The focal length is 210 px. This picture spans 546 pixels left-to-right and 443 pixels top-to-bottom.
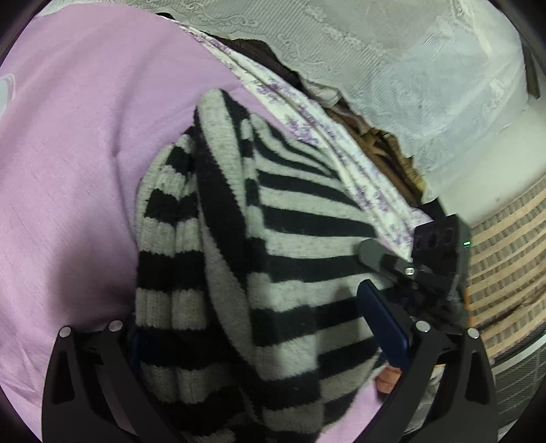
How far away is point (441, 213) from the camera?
0.808 metres

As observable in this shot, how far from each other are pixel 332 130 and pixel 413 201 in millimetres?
692

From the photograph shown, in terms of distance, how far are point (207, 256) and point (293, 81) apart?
0.490m

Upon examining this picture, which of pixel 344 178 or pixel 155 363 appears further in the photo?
pixel 344 178

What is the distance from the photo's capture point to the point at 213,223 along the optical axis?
0.279ft

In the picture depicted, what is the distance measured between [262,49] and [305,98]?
0.159 meters

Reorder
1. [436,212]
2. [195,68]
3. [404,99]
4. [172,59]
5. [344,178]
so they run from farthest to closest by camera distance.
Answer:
[436,212]
[404,99]
[344,178]
[195,68]
[172,59]

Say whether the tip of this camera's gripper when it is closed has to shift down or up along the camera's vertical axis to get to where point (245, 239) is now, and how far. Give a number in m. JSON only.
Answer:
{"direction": "up", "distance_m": 0.029}

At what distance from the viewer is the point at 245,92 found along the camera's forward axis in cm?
23.5

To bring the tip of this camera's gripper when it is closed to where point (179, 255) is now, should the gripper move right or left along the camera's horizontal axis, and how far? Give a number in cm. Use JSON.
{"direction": "left", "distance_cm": 3.8}

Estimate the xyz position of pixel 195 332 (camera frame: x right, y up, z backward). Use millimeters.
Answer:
(-31, -45, -75)

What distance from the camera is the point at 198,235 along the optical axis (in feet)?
0.286

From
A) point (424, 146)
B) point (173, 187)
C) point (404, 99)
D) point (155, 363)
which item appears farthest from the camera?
point (424, 146)

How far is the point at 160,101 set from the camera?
0.414ft

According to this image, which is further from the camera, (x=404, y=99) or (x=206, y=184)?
(x=404, y=99)

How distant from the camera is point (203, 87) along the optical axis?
0.176m

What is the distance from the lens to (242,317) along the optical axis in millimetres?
76

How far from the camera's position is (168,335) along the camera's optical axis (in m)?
0.071

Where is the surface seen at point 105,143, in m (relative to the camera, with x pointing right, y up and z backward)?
(-0.089, 0.044, -0.082)

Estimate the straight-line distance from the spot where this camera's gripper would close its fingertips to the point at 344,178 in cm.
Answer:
23.1

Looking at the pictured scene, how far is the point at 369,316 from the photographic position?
0.295ft

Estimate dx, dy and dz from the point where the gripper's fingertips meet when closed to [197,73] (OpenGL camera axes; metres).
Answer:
(-0.079, 0.200, -0.046)

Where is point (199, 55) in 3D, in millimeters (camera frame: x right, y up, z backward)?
(-90, 216, -192)

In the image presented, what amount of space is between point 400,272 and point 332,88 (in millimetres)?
490

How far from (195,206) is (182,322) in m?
0.052

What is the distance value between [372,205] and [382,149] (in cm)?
36.9

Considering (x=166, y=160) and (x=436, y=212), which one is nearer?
(x=166, y=160)
